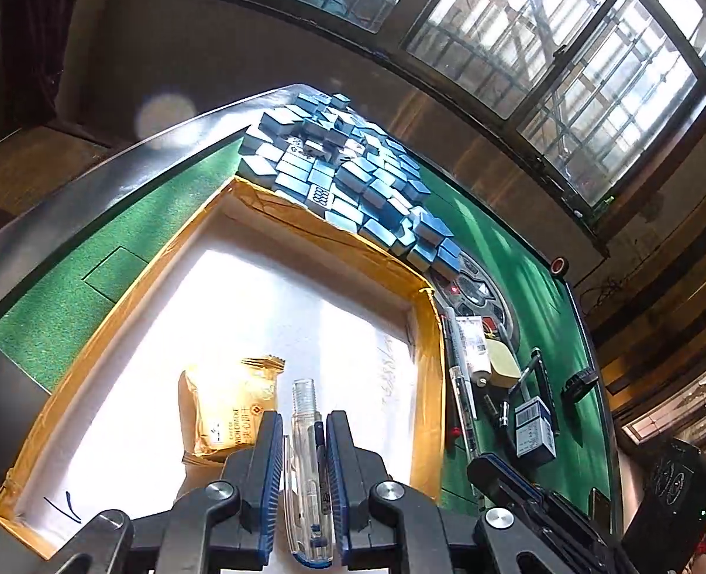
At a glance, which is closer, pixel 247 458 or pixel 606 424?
pixel 247 458

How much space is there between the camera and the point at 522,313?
56.4 cm

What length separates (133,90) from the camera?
1.239m

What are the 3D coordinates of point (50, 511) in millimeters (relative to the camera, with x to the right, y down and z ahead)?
(-147, 107, 102)

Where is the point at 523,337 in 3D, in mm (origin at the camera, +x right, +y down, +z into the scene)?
(268, 71, 512)

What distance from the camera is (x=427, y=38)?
121.5cm

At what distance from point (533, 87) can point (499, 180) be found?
0.470m

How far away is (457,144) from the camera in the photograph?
136.8 centimetres

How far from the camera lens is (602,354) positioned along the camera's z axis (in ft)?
4.858

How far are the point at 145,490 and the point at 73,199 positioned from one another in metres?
0.241

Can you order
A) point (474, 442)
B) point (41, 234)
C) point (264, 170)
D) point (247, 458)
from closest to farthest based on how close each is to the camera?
point (247, 458)
point (41, 234)
point (474, 442)
point (264, 170)

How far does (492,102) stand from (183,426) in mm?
1628

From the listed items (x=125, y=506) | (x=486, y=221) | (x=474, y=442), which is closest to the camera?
(x=125, y=506)

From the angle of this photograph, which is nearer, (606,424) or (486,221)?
(606,424)

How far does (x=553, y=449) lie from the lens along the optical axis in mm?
312

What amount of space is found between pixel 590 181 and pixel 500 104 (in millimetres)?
566

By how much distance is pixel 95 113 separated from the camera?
1.286 meters

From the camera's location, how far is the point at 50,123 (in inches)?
22.88

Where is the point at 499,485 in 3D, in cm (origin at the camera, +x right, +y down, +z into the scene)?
(8.5, 10.5, 16.5)

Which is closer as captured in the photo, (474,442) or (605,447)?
(474,442)

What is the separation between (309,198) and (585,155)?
5.187ft

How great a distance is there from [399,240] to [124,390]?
1.119 ft

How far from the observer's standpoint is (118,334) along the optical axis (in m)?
0.179
